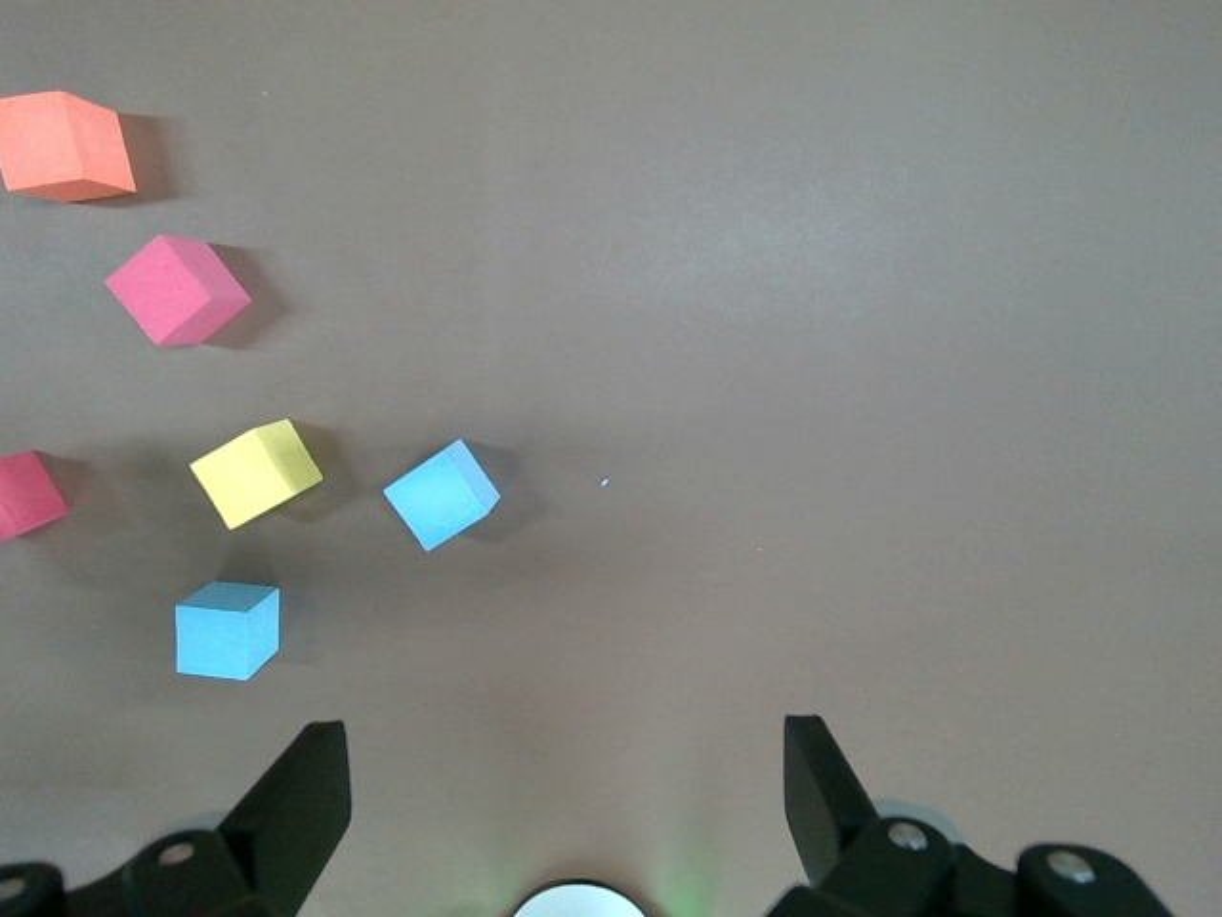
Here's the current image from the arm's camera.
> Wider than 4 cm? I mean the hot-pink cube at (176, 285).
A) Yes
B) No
A
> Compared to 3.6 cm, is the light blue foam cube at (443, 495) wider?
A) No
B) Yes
B
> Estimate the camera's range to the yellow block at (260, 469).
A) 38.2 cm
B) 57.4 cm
B
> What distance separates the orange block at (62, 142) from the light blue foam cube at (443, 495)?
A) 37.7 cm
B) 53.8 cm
A
